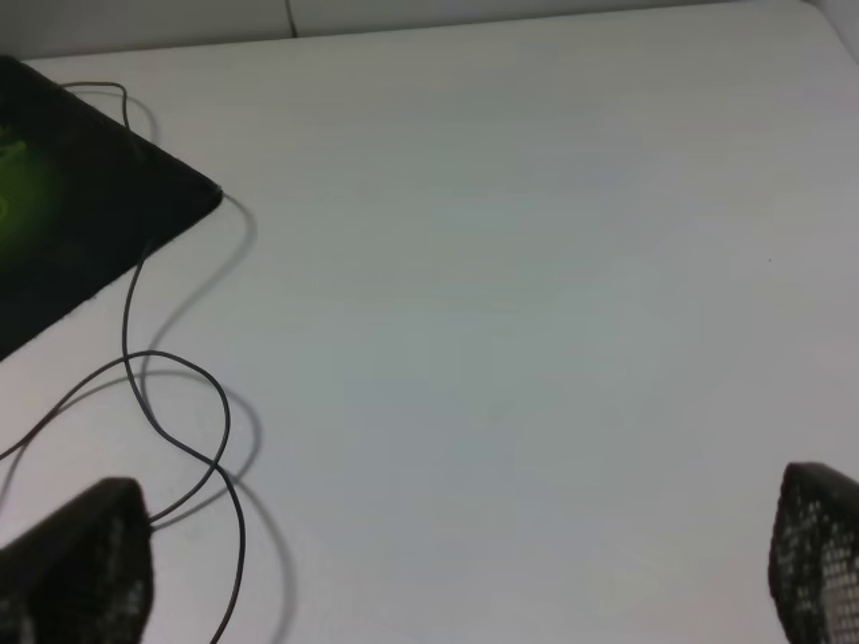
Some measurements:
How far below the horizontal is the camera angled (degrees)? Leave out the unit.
50
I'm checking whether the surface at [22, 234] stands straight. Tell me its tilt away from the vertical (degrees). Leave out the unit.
88
